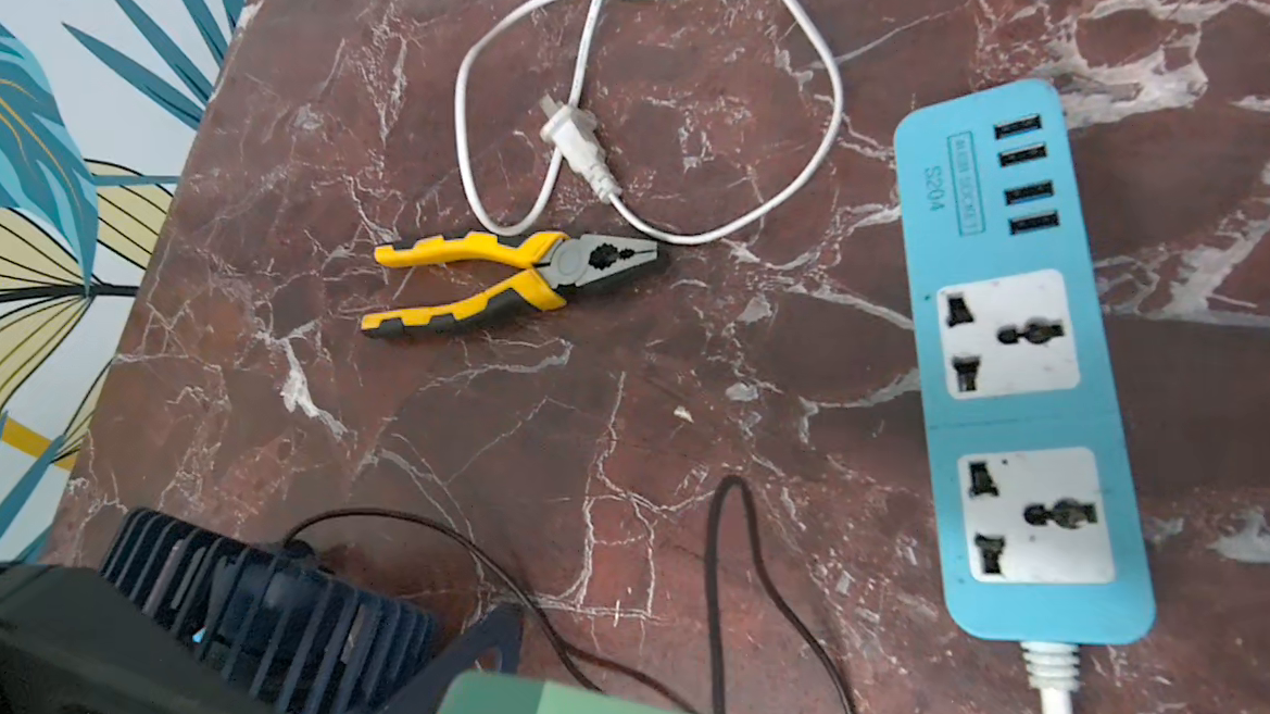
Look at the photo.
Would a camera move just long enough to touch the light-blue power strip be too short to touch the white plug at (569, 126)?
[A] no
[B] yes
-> [B] yes
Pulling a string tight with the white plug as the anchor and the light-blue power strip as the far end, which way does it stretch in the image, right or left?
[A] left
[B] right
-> [B] right
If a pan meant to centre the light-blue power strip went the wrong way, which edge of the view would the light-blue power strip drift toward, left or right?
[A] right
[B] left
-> [A] right
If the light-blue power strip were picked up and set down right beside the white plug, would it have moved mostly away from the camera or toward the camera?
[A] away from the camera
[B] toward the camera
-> [A] away from the camera
